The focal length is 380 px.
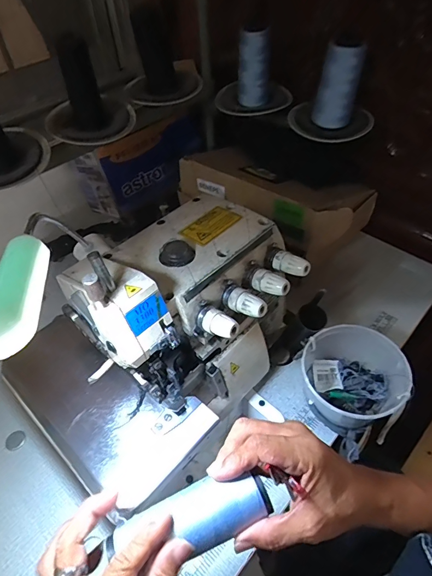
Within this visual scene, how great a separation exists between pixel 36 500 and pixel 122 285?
27.3 cm

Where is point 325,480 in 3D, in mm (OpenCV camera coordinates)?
(76, 134, 264)

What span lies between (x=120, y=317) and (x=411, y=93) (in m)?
0.474

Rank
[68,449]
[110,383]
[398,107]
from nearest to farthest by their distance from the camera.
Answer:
[68,449] < [110,383] < [398,107]

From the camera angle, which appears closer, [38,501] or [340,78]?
[38,501]

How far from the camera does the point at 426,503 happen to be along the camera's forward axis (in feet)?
0.974

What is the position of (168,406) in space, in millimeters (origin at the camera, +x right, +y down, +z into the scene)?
(-46, 113, 361)

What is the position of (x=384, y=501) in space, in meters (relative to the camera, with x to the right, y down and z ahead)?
(0.128, 0.163, 0.288)

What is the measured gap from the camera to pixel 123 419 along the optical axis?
355 millimetres

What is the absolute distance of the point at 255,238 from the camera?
38.5cm

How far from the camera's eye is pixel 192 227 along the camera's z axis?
40.3cm

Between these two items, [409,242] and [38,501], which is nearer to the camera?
[38,501]

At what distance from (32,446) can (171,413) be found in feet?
0.663

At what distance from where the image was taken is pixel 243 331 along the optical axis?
423 millimetres

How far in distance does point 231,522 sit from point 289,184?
45.1 centimetres

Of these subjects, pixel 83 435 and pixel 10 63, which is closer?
pixel 83 435

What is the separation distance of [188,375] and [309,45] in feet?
1.667

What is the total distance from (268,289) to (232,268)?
0.041 m

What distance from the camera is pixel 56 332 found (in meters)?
0.421

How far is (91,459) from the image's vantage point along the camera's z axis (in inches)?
13.09

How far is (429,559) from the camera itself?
25.3 centimetres

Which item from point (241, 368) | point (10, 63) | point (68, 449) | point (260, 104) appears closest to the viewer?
point (68, 449)

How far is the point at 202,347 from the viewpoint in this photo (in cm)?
38.1
